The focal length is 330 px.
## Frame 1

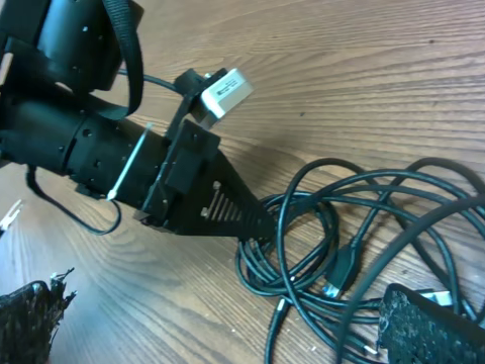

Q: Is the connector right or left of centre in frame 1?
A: Right.
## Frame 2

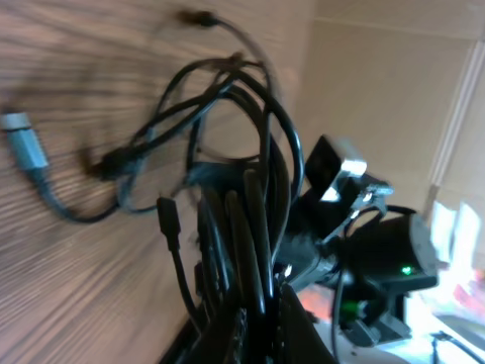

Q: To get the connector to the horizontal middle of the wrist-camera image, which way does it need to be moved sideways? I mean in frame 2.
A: Right.
